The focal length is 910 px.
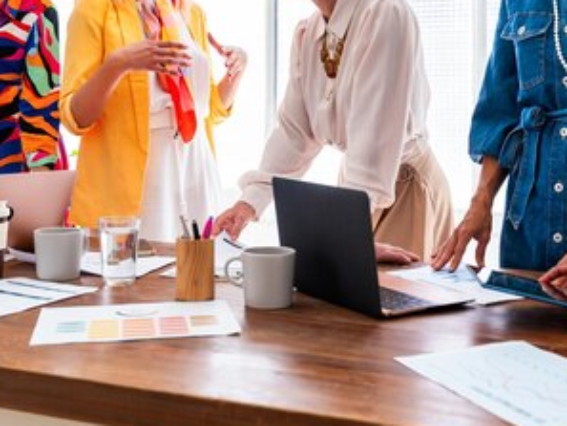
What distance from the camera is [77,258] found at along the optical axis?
1686 millimetres

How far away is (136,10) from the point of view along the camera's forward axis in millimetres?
2465

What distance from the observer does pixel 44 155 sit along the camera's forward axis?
8.49 ft

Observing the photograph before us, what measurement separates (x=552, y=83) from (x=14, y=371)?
1141 mm

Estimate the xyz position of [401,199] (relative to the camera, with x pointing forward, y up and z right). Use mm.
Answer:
(2121, 32, 274)

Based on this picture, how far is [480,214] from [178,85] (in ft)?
3.32

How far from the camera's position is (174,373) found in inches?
44.4

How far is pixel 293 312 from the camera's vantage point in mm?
1423

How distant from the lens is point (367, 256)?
1.33 metres

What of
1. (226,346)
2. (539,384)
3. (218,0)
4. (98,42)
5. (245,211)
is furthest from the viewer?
(218,0)

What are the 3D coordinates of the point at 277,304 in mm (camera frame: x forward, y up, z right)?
(1446, -143, -9)

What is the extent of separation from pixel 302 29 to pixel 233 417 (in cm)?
134

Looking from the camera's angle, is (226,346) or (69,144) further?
(69,144)

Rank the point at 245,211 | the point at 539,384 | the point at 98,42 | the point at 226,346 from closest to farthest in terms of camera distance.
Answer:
the point at 539,384 → the point at 226,346 → the point at 245,211 → the point at 98,42

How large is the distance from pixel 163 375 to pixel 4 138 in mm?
1632

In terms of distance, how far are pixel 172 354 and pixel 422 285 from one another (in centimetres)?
53

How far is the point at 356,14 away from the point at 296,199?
680 millimetres

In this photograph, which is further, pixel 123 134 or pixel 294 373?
pixel 123 134

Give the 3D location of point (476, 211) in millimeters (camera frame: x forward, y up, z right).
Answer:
(1784, 5, 375)

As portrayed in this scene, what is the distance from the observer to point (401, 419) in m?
0.97

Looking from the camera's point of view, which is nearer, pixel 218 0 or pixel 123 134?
pixel 123 134

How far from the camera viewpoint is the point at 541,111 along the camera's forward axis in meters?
1.77

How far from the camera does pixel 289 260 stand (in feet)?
4.76
